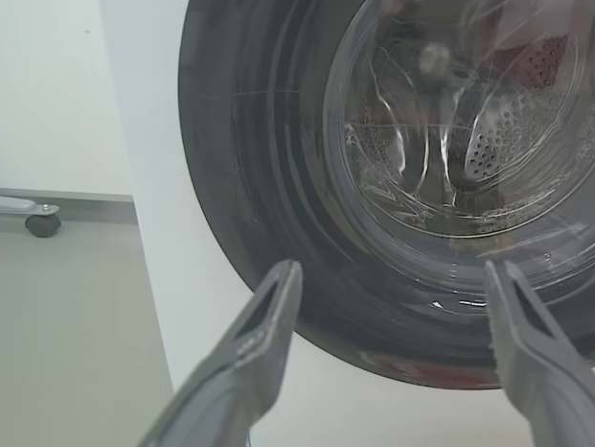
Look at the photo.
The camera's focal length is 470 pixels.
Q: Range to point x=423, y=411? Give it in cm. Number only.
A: 52.7
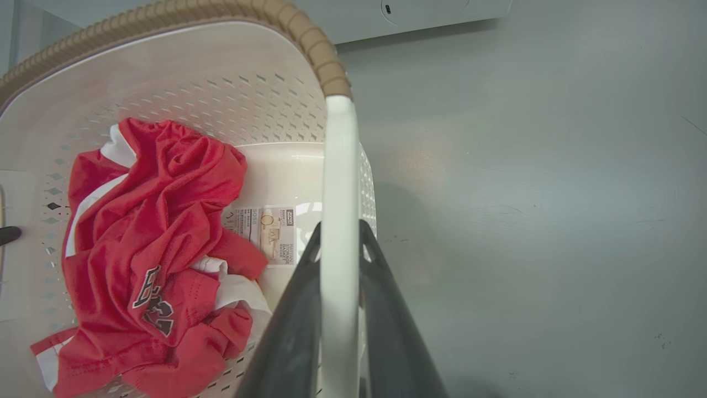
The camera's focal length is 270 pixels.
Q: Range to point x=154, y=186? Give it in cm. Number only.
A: 19.2
